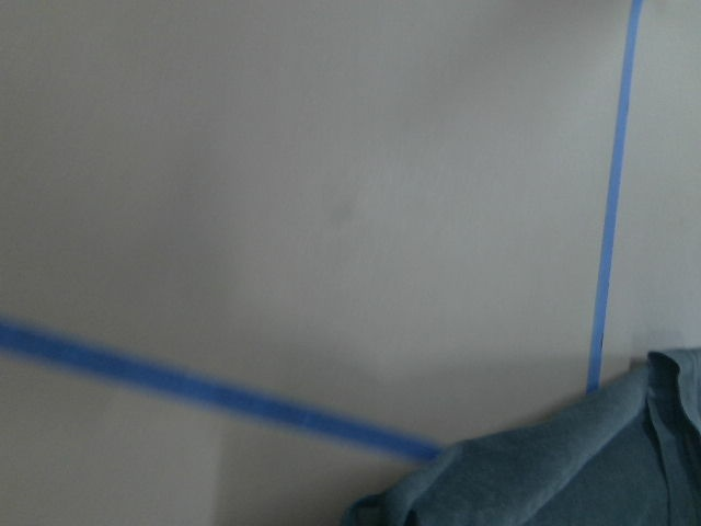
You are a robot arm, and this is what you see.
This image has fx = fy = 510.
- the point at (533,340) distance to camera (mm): 266
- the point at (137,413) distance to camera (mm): 182
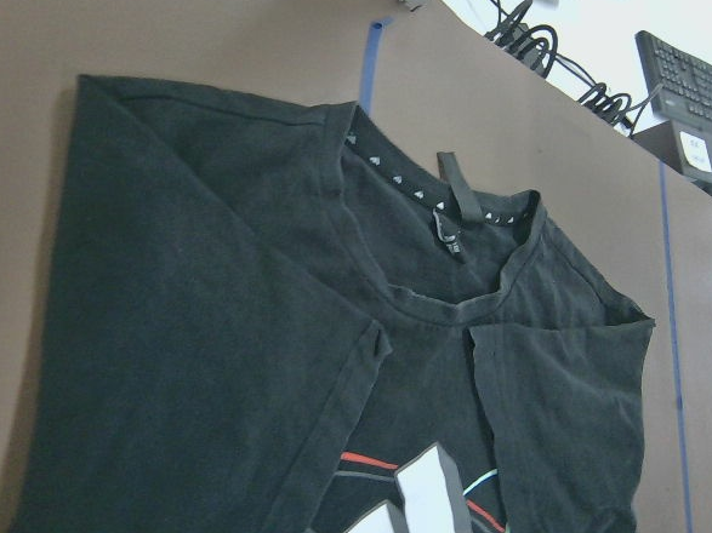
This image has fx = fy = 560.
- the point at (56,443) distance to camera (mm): 223
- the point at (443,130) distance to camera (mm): 416
